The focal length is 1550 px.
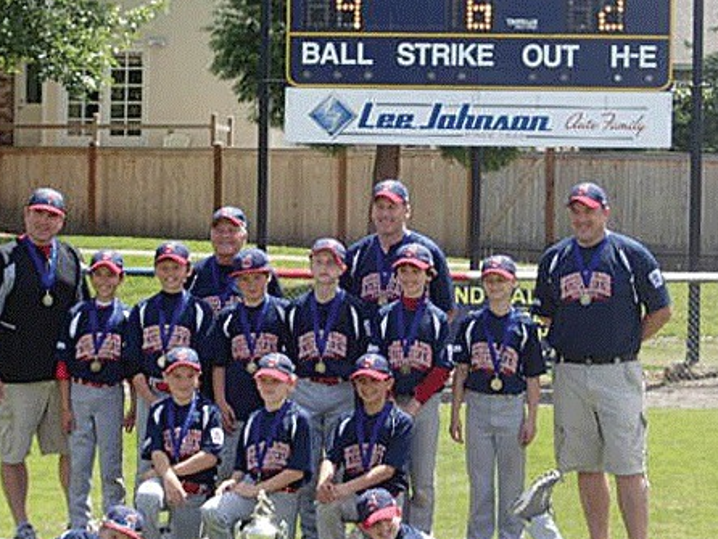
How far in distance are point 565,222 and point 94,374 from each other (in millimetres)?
22143

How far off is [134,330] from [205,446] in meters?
0.85

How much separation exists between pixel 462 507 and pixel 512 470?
1766 mm

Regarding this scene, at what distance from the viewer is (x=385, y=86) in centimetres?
1643

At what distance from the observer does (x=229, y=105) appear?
114ft

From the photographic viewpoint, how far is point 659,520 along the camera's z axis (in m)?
9.49

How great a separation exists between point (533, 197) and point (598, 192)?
21750 millimetres

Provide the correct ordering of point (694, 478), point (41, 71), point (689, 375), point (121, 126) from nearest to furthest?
point (694, 478), point (689, 375), point (41, 71), point (121, 126)

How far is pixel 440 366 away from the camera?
821 cm

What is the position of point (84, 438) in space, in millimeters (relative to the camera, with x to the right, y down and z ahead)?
(-1527, 941, 8548)

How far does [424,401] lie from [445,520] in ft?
5.15

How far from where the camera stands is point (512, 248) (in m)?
29.5

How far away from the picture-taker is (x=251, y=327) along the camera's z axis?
27.4 feet

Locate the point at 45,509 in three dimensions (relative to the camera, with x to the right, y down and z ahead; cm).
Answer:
(-196, 151, 963)

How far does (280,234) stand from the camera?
30.1 m

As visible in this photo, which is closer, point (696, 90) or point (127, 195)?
point (696, 90)

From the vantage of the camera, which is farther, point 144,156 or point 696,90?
point 144,156

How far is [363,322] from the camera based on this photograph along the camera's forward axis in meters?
8.30

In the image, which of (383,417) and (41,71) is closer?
(383,417)

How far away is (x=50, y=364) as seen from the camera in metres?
8.63

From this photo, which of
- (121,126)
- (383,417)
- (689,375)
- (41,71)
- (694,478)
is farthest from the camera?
(121,126)

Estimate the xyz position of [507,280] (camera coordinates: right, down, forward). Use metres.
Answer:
(0.79, 0.06, 8.24)

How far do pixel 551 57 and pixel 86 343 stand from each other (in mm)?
9070
